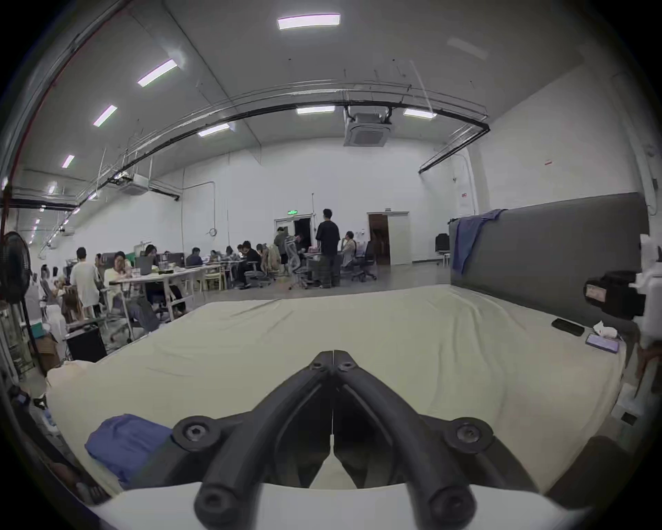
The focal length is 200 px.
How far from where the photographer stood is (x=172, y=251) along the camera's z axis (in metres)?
7.056

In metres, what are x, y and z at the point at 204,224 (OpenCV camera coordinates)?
(-5.297, -1.740, 7.042)

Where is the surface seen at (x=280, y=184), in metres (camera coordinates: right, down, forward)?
(-1.954, -3.141, 7.040)

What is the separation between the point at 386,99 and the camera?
4157 mm

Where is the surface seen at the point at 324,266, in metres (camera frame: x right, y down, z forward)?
(-0.142, 0.029, 4.366)

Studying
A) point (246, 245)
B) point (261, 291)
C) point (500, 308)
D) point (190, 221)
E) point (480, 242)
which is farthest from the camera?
point (190, 221)

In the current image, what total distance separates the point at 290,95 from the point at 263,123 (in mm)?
2771

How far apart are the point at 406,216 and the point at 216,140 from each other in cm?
796.6

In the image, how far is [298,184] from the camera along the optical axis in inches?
278.00

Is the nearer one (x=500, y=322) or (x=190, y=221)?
(x=500, y=322)

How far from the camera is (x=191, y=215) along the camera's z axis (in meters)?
6.970

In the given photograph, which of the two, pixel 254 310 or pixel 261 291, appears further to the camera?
pixel 261 291

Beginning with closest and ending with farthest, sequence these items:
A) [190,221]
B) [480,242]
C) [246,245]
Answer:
1. [480,242]
2. [246,245]
3. [190,221]

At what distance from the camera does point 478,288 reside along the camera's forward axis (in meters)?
1.066

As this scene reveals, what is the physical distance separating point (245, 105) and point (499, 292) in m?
6.721

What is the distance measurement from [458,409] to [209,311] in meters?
1.411

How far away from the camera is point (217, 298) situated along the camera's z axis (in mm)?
3696

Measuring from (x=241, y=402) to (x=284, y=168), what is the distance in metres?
7.951

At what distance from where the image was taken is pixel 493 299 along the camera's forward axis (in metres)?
0.879

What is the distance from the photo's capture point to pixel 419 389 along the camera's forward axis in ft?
1.282

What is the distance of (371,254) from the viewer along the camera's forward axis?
5.022 m

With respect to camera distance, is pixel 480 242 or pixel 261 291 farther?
pixel 261 291

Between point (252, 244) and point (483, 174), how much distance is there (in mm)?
9755
